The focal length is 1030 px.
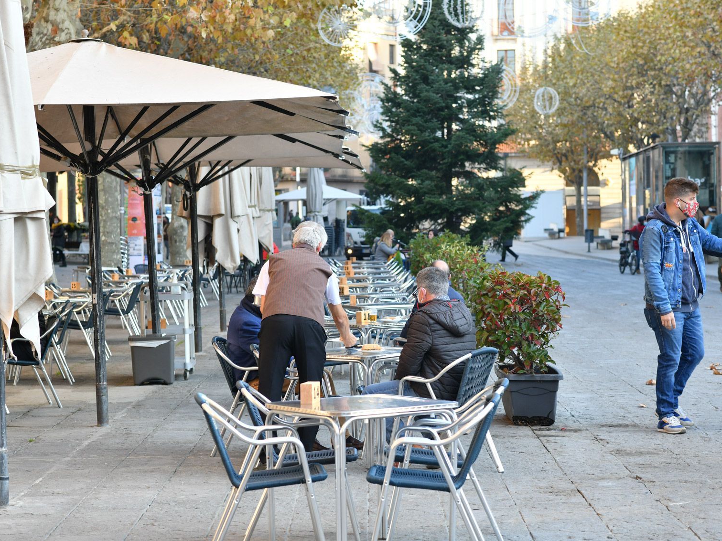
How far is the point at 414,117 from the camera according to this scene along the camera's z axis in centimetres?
3055

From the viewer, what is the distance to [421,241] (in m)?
20.2

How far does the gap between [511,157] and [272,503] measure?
72.6m

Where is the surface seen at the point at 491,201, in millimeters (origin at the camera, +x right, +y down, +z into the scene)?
(3867, -2046, 30266)

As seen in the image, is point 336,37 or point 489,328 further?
point 336,37

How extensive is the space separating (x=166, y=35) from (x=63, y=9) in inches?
189

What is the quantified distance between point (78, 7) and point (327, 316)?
5727 mm

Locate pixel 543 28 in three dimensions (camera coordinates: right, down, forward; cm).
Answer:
(318, -422, 1785)

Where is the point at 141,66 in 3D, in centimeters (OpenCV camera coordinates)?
(-166, -154, 776)

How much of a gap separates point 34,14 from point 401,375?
12.2m

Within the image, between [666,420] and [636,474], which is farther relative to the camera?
[666,420]

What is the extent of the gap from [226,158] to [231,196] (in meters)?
2.54

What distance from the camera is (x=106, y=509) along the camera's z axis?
576 cm

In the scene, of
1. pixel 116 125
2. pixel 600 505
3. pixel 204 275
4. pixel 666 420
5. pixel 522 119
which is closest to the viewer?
pixel 600 505

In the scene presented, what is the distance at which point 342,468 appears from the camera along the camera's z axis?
4.55 meters

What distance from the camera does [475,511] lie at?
568 cm

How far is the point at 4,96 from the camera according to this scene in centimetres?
578

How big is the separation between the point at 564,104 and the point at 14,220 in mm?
42207

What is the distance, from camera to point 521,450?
717 cm

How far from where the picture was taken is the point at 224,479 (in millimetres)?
6445

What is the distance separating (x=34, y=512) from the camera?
5.73 m

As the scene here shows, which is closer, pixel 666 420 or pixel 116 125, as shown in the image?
pixel 666 420

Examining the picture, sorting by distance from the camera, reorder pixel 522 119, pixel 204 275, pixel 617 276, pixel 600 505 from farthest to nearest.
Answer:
1. pixel 522 119
2. pixel 617 276
3. pixel 204 275
4. pixel 600 505
